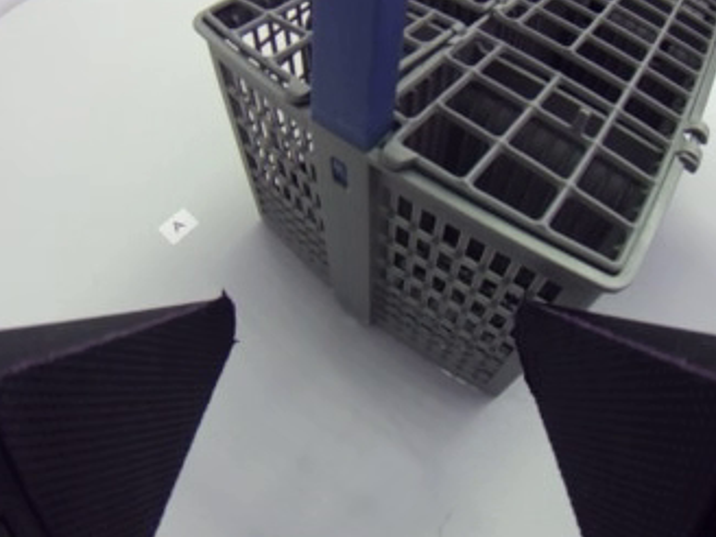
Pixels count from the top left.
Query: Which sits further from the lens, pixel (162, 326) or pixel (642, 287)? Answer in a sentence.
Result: Pixel (642, 287) lies farther out.
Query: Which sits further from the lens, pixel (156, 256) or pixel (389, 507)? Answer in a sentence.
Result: Pixel (156, 256) lies farther out.
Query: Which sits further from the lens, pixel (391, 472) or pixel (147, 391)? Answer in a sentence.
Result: Pixel (391, 472) lies farther out.
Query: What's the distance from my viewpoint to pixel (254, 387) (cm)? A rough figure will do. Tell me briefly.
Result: Roughly 21 centimetres from the viewpoint.
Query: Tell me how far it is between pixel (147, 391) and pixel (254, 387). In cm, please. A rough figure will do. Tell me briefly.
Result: Somewhere around 14 centimetres.
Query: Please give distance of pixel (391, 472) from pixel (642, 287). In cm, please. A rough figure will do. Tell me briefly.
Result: ~15 centimetres
